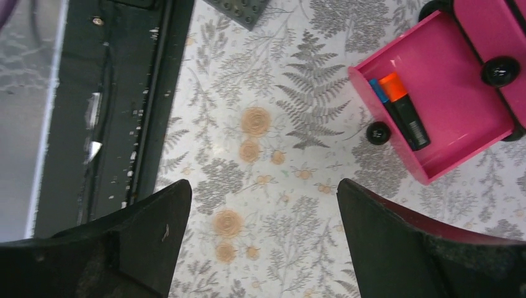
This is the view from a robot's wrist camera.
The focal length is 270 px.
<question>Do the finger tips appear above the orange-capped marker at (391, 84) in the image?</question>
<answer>no</answer>
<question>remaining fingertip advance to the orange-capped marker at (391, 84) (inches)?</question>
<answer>7.8 inches</answer>
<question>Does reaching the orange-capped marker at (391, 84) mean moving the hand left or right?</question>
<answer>right</answer>
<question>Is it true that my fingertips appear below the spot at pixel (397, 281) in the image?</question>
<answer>no</answer>
